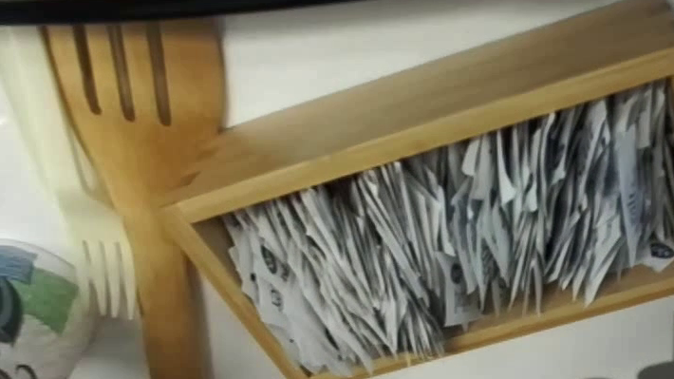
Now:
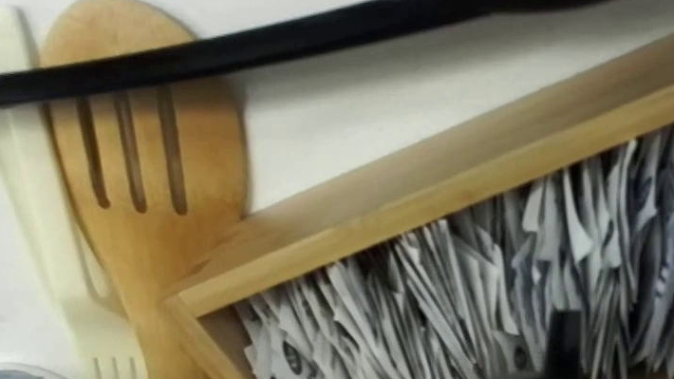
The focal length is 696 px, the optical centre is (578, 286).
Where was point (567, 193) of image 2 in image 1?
[498, 147]
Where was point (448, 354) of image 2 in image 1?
[398, 268]
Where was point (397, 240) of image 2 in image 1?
[359, 175]
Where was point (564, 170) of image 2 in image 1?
[497, 130]
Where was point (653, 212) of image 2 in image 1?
[563, 174]
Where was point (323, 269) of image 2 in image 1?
[297, 192]
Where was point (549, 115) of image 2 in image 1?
[489, 78]
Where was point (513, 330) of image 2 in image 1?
[450, 252]
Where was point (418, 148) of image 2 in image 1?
[377, 86]
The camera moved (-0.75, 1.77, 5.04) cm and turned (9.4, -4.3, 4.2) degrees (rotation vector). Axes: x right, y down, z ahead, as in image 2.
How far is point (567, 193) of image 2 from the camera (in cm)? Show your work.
Same point in image 1: (498, 147)
Lens distortion: small
With the camera's turn undone = (498, 147) rotated by (-9.4, 4.3, -4.2) degrees = (546, 268)
Shift in y = 268 - 193 = 75 px
Pixels from centre = 268 - 286 = -18 px
Depth = (focal length * move down - pixels from centre * move ahead) / shift = (696 * 1.77 - (-18) * 5.04) / 75 = (1231.92 - (-90.72)) / 75 = 1322.64 / 75 = 17.6 cm
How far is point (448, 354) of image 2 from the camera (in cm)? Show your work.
Same point in image 1: (398, 268)
Lens distortion: small
With the camera's turn undone = (398, 268) rotated by (-9.4, 4.3, -4.2) degrees = (455, 393)
Shift in y = 393 - 354 = 39 px
Pixels from centre = 393 - 286 = 107 px
Depth = (focal length * move down - pixels from centre * move ahead) / shift = (696 * 1.77 - 107 * 5.04) / 39 = (1231.92 - 539.28) / 39 = 692.64 / 39 = 17.8 cm
